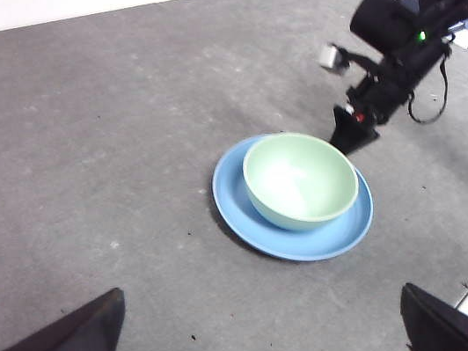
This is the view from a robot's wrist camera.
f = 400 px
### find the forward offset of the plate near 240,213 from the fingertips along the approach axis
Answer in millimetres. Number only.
341

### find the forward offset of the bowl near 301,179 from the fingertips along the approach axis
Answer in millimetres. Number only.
404

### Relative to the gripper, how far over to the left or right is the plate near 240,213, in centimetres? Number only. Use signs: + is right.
-3.0

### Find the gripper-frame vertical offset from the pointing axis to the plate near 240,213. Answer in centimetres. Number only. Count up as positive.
-11.2

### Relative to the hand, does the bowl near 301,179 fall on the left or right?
right

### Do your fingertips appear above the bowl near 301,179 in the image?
no

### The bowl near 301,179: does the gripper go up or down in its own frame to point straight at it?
down

